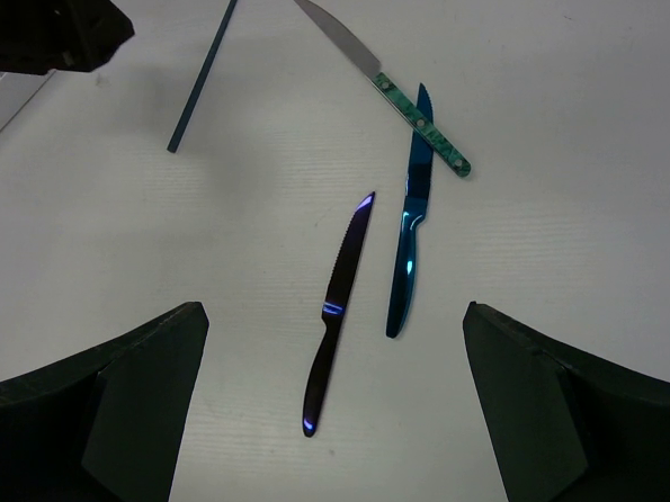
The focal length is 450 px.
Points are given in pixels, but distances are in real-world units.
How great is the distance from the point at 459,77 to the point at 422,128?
0.182ft

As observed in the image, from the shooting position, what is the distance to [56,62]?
0.30m

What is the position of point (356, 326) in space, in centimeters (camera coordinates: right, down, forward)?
(1.8, 6.4, 37.6)

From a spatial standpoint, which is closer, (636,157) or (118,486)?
(118,486)

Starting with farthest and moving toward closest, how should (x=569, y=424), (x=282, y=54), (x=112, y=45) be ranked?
(x=282, y=54), (x=112, y=45), (x=569, y=424)

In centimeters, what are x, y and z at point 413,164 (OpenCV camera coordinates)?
(6.6, -7.2, 37.2)

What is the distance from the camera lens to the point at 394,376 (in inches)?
14.45

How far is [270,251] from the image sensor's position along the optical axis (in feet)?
1.30

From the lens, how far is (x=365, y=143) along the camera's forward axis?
0.38 m

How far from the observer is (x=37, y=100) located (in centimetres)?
45.8

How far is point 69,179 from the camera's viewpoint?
1.459 feet

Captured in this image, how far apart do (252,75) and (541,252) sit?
0.29 metres

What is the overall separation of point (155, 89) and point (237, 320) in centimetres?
23.9

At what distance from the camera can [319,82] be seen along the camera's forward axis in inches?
15.53

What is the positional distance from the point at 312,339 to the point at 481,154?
209mm

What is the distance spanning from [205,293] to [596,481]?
0.37m

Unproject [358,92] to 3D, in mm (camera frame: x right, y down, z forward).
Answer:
(21, -138, 386)

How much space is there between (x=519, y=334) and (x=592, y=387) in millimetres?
33

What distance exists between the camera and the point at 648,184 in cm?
33.5

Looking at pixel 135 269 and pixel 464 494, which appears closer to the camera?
pixel 464 494

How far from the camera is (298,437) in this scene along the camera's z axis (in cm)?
38.1

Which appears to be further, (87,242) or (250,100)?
(87,242)

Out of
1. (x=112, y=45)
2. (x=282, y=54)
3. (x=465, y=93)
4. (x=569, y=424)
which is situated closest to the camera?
(x=569, y=424)
